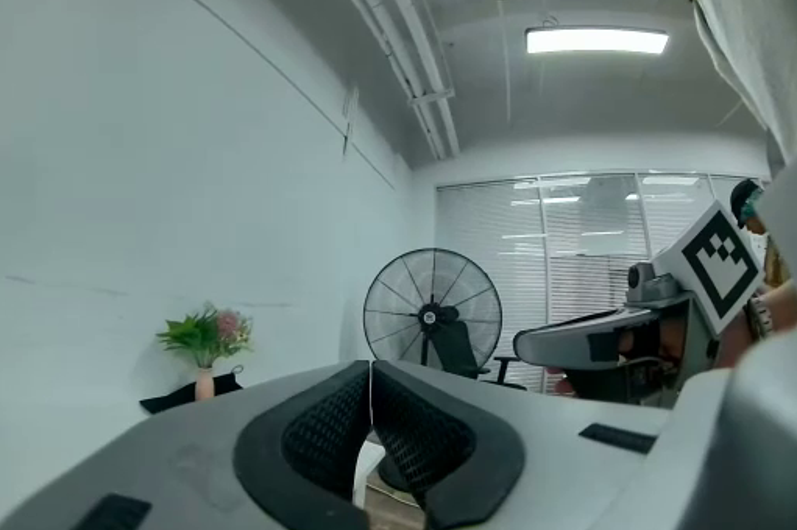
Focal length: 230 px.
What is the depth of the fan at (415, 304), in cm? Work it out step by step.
Actual size ≈ 75.3 cm
Edges: (366, 294), (501, 323)
Apparent size = √((501 − 366)² + (323 − 294)²) = 138 px
Distance = focal length × actual size / apparent size = 230 × 75.3 / 138 = 125.5 cm
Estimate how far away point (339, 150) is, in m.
1.391
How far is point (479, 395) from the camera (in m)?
0.067
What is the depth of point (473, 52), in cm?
186.8
